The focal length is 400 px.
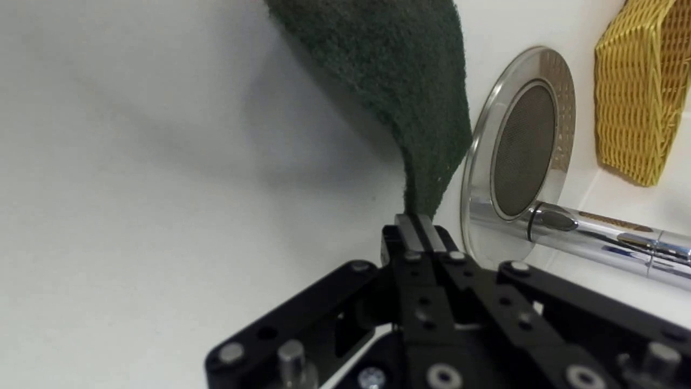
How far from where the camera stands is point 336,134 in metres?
0.211

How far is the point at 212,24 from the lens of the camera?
0.513 feet

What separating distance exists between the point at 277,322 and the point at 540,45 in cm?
34.3

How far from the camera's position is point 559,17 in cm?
35.1

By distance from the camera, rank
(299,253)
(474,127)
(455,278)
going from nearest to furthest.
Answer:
(455,278)
(299,253)
(474,127)

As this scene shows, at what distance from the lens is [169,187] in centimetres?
16.0

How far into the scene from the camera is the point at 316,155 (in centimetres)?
20.6

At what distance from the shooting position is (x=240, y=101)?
171 mm

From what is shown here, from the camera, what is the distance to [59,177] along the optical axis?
136mm

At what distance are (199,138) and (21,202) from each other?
0.063m

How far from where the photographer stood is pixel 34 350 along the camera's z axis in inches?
5.63

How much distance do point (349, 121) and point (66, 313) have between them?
0.151m

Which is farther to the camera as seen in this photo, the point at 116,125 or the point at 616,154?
the point at 616,154

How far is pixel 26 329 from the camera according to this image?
0.140 m

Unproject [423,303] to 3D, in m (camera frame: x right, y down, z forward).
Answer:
(0.019, 0.026, 0.096)

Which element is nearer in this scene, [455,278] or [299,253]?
[455,278]

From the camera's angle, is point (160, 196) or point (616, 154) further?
point (616, 154)

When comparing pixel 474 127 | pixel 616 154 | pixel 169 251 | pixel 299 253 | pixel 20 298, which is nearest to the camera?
pixel 20 298

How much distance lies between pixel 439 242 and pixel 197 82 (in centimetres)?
11.3

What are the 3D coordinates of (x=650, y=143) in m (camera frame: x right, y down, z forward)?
(0.323, -0.055, 0.420)

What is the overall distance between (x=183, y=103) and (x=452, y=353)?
0.134 m

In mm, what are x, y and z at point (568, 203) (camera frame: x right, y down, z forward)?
(265, 10, 471)

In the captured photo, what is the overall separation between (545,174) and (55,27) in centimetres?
39.0
